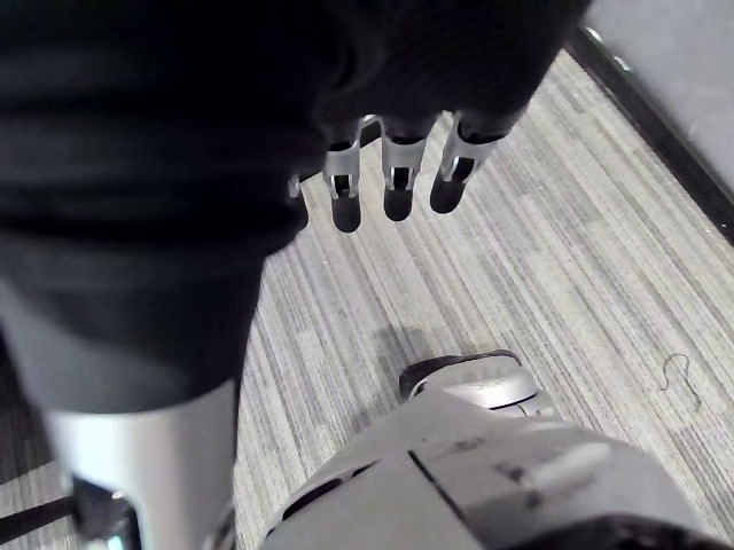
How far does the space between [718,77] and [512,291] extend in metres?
0.400

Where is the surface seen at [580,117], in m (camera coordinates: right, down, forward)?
(0.440, -0.335, 0.685)

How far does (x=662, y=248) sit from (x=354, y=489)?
2.200ft

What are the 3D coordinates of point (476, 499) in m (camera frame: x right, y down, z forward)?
(0.059, 0.105, 0.173)

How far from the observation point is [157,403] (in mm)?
73

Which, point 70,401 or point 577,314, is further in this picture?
point 577,314

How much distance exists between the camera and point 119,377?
0.068 metres

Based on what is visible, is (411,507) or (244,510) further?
(244,510)

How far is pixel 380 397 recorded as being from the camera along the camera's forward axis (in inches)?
24.65

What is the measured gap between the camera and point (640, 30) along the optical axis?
53.8cm

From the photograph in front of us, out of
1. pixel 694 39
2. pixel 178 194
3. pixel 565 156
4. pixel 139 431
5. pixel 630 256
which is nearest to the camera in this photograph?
pixel 178 194

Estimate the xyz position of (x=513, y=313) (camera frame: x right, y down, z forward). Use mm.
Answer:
(274, 45, 610)

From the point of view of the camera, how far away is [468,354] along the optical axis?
0.609 m

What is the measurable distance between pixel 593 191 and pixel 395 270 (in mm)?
388

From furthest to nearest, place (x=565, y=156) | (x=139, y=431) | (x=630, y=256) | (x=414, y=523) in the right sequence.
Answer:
(x=565, y=156), (x=630, y=256), (x=414, y=523), (x=139, y=431)

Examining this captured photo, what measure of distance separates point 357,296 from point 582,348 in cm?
39.5

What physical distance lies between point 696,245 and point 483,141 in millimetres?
705

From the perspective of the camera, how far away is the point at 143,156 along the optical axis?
0.051 m

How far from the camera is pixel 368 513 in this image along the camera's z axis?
0.181 metres

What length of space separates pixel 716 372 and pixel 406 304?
1.594ft

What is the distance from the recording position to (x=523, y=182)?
0.673 m

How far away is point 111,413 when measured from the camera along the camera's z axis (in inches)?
2.78
